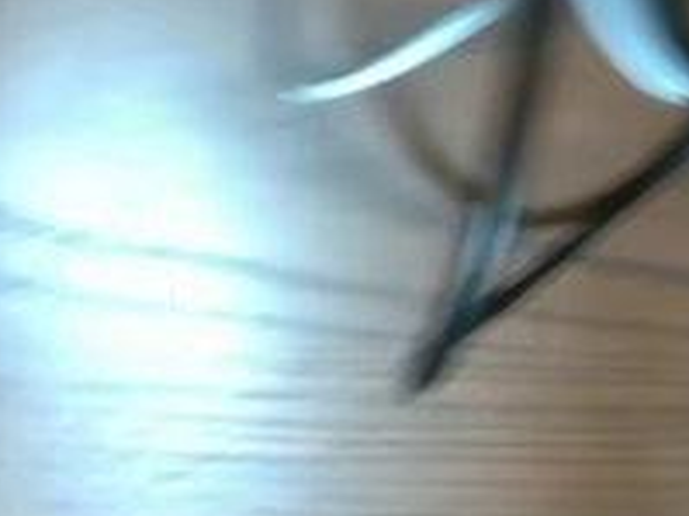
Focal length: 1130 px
(1) depth from camera for point column 185, row 140
(Unit: m)
Solution: ~0.218 m
(2) Say which is more distant from the camera: point column 195, row 233 or point column 503, row 382.
Solution: Point column 503, row 382
(3) Less than 0.1 m from the camera: is that where point column 105, row 157 is? Reply YES or NO.
Solution: NO
(4) In this picture, how far from the camera is point column 119, row 486? (Unit: m)
Solution: ~0.265 m
(5) is the camera less than 0.12 m away from point column 316, row 348
Reply YES or NO.
Solution: NO
(6) Need depth of point column 548, row 403 from the camera. (Unit: m)
Solution: ~0.272 m
